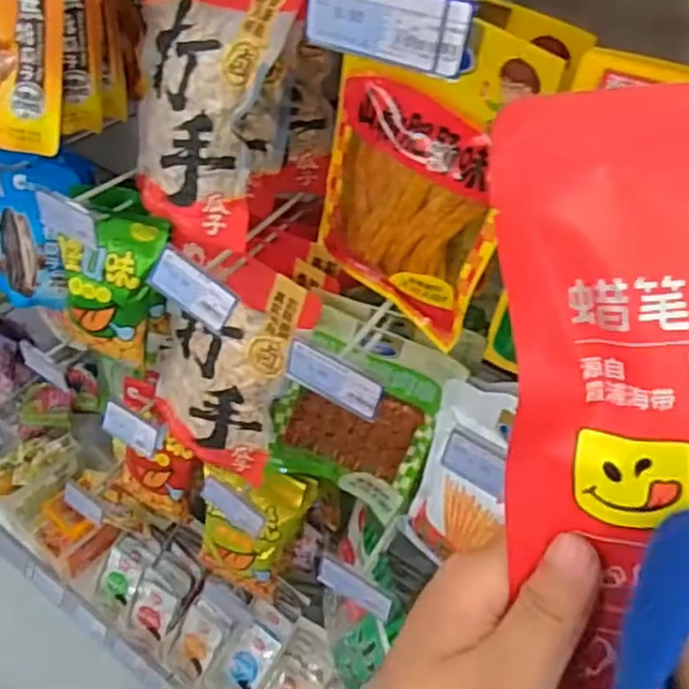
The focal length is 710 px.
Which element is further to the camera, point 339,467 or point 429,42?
point 339,467

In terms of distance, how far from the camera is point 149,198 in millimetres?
657

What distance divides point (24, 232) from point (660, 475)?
30.88 inches

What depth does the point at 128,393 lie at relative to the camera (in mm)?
902

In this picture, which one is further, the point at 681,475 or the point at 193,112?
the point at 193,112

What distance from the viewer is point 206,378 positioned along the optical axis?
2.414 ft

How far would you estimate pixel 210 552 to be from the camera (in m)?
0.923

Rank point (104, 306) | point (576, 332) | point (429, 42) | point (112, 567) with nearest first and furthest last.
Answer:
point (576, 332)
point (429, 42)
point (104, 306)
point (112, 567)

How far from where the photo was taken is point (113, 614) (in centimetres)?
131.0

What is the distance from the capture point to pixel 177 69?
0.585 meters

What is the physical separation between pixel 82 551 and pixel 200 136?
3.359 ft

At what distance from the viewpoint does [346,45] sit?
369mm

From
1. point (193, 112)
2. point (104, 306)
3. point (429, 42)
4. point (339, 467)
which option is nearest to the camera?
point (429, 42)

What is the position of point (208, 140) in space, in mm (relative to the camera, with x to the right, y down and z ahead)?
(-115, -172, 572)

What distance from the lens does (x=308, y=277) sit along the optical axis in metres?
0.692

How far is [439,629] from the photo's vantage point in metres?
0.230

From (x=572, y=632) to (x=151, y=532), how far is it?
1.170 meters

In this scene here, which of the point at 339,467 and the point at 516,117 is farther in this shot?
the point at 339,467

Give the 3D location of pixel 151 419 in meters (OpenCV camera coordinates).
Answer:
(-0.246, 0.093, 0.887)

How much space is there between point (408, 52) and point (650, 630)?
27.5cm

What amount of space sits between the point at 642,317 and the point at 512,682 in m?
0.107

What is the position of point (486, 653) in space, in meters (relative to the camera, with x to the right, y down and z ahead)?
(0.039, 0.087, 0.220)

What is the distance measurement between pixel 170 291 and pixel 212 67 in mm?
195
